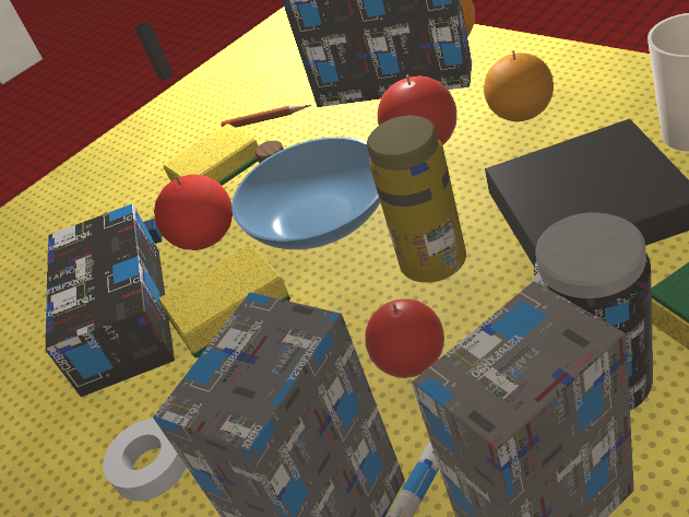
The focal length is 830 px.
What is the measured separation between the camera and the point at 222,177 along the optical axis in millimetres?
921

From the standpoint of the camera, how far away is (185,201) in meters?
0.803

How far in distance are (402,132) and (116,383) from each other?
0.334 metres

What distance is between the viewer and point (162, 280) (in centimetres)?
82.3

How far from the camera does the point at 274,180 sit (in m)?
0.868

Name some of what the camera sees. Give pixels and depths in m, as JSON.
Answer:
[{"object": "sponge", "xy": [220, 296], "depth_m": 0.741}, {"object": "box", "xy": [106, 302], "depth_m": 0.721}]

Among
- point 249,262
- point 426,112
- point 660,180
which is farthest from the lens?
point 426,112

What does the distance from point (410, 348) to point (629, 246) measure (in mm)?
185

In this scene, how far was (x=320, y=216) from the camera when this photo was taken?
0.833 metres

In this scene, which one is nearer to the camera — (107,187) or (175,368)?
(175,368)

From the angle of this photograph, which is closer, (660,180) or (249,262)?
(660,180)

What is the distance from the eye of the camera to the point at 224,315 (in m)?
0.728

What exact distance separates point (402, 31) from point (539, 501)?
59.3cm

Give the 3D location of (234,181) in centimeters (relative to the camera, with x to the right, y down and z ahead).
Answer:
(-12.2, -8.5, 92.6)

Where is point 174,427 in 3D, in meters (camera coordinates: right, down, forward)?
(-0.092, 0.091, 0.452)

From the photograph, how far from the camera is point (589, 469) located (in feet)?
1.579

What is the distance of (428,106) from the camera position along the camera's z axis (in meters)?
0.819

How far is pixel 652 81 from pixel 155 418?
2.128 ft
